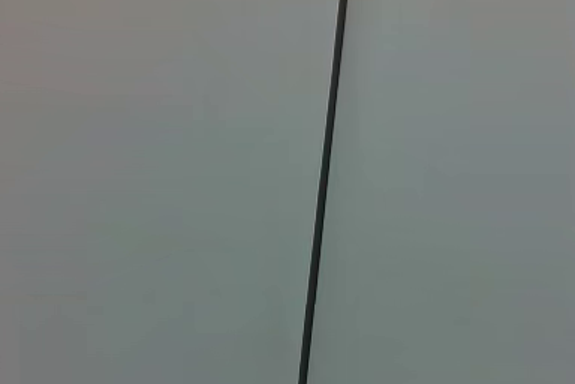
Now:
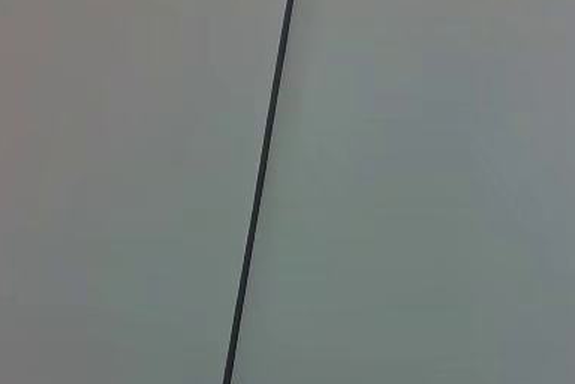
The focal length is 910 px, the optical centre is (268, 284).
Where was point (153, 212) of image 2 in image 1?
[217, 71]
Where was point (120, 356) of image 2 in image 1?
[190, 242]
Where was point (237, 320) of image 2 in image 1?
[322, 196]
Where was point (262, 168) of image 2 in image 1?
[342, 15]
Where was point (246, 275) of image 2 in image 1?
[329, 143]
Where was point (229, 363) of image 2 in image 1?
[316, 247]
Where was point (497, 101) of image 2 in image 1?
out of view
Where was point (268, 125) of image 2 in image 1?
out of view
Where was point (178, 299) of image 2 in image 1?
[253, 174]
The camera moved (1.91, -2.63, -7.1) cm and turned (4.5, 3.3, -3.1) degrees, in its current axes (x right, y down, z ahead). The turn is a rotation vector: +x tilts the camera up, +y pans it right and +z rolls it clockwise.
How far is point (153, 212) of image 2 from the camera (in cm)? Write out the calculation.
Match in image 1: (217, 71)
Lens distortion: small
Corrected for the turn = (217, 71) rotated by (-4.5, -3.3, 3.1) degrees = (175, 141)
Shift in y = 141 − 212 = -71 px
Pixels from centre = 141 − 284 = -143 px
Depth = (focal length × move down − pixels from centre × move ahead) ÷ shift = (910 × (-2.63) − (-143) × (-7.1)) ÷ (-71) = (-2393.3 − 1015.3) ÷ (-71) = -3408.6 ÷ (-71) = 48.0 cm
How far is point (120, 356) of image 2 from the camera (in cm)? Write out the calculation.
Match in image 1: (190, 242)
Lens distortion: small
Corrected for the turn = (190, 242) rotated by (-4.5, -3.3, 3.1) degrees = (137, 308)
Shift in y = 308 − 356 = -48 px
Pixels from centre = 308 − 284 = 24 px
Depth = (focal length × move down − pixels from centre × move ahead) ÷ shift = (910 × (-2.63) − 24 × (-7.1)) ÷ (-48) = (-2393.3 − (-170.4)) ÷ (-48) = -2222.9 ÷ (-48) = 46.3 cm
